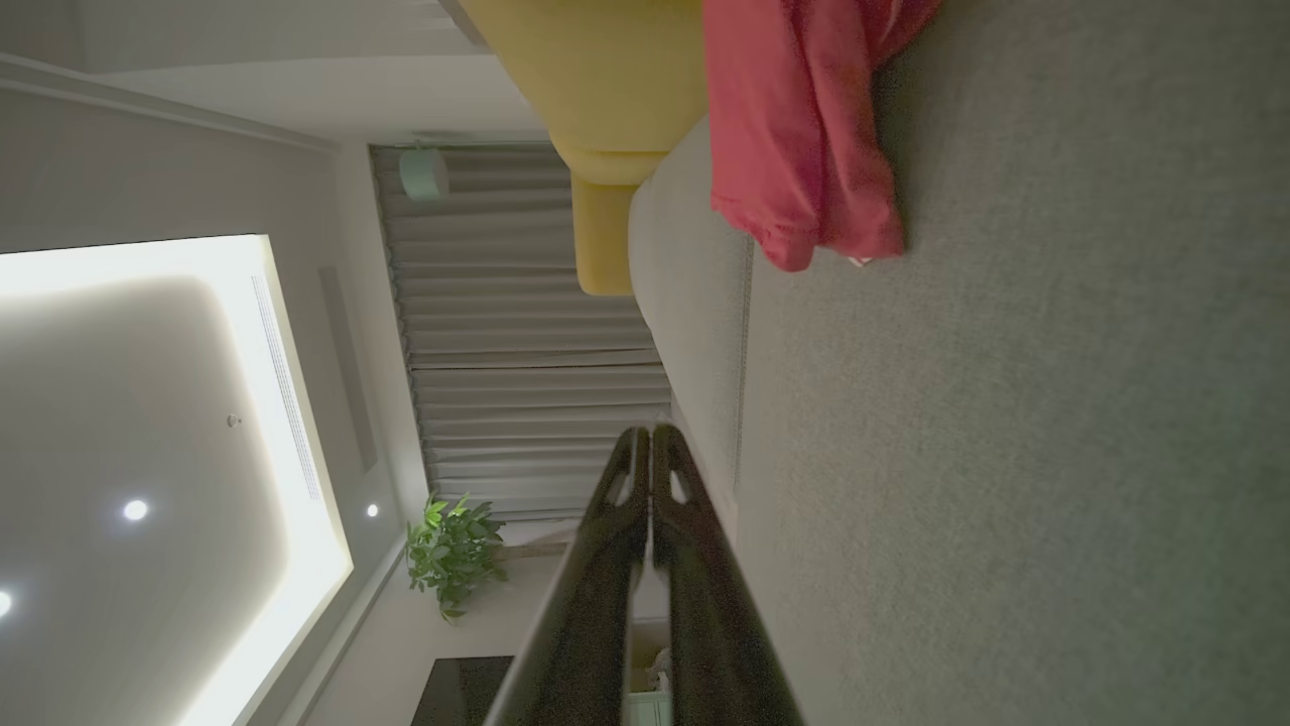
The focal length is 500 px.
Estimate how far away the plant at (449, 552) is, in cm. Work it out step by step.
Real size: about 71.4 cm
Endpoints: (410, 585), (491, 519)
Size in pixels = sqrt((491 - 410)^2 + (585 - 519)^2) = 104 px
Distance from the camera = focal length * real size / size in pixels = 500 * 71.4 / 104 = 343.3 cm
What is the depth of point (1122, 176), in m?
0.10
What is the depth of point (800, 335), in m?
0.27
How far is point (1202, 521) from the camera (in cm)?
9.3
